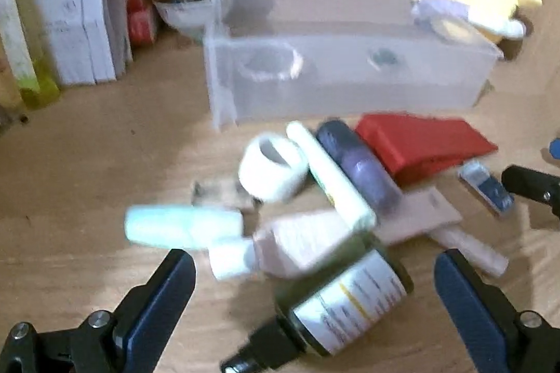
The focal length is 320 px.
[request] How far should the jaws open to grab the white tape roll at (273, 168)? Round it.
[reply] 0.04 m
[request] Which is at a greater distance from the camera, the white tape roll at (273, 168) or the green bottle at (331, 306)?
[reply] The white tape roll
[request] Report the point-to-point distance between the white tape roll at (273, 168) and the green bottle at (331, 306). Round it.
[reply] 0.09 m
